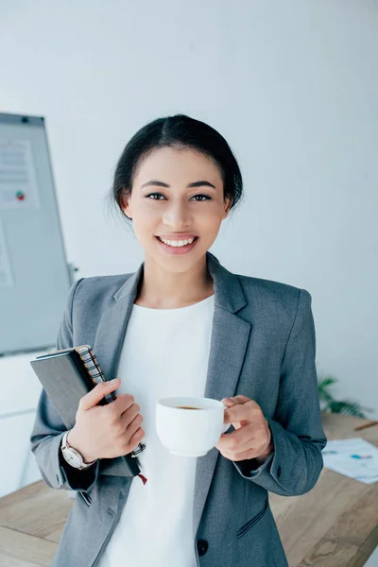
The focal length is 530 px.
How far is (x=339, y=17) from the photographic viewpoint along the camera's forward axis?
3152mm

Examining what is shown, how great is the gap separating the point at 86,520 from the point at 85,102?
2870mm

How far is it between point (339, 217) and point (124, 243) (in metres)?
1.35

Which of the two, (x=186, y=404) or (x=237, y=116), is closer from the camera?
(x=186, y=404)

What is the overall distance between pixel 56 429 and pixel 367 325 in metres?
2.72

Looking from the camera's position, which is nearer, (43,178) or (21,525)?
(21,525)

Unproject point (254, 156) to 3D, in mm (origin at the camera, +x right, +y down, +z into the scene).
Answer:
(406, -785, 3279)

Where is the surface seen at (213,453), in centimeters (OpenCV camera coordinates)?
(4, 27, 85)

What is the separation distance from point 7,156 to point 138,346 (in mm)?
1558

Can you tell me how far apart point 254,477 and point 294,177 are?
269cm

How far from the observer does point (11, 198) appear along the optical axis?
221cm

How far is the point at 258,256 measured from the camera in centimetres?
336

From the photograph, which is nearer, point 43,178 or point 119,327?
point 119,327

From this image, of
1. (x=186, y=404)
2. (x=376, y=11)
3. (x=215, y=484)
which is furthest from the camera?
(x=376, y=11)

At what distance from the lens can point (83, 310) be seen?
99cm

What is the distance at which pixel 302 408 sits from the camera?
2.94ft

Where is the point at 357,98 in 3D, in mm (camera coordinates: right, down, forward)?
(1013, -1110, 3188)

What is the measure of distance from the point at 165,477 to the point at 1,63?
10.1ft

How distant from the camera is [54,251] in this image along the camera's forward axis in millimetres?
2299

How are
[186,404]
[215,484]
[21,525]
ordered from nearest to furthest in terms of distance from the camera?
1. [186,404]
2. [215,484]
3. [21,525]

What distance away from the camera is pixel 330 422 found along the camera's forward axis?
237 centimetres

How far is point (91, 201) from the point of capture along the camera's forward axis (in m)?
3.34

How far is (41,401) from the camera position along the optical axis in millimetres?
974
